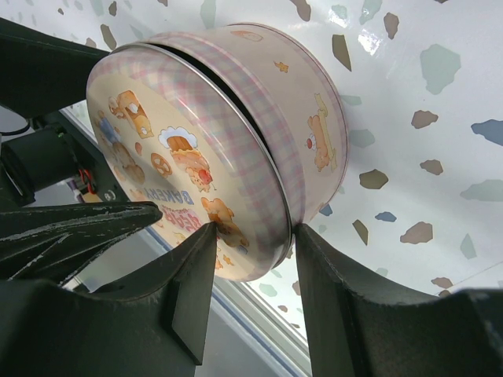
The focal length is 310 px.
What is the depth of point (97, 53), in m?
0.164
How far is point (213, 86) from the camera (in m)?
0.115
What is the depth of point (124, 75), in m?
0.125
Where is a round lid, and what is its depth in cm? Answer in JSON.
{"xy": [182, 151], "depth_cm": 12.8}
